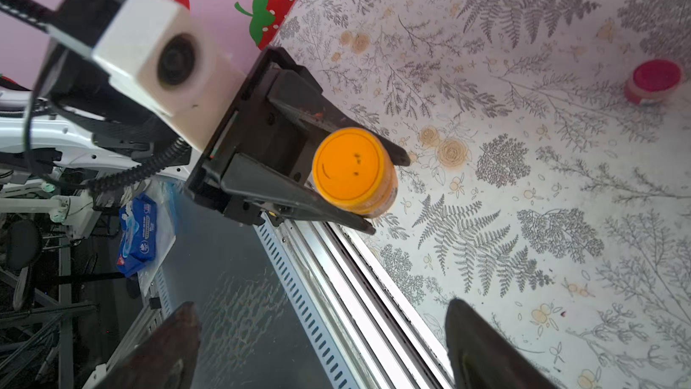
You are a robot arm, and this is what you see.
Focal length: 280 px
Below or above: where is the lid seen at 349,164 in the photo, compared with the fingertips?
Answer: above
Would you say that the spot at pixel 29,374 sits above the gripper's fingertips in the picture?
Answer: no
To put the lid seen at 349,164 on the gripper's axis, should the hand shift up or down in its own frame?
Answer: up
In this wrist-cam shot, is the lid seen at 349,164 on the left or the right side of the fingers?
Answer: right
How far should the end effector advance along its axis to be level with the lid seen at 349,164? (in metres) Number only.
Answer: 0.039
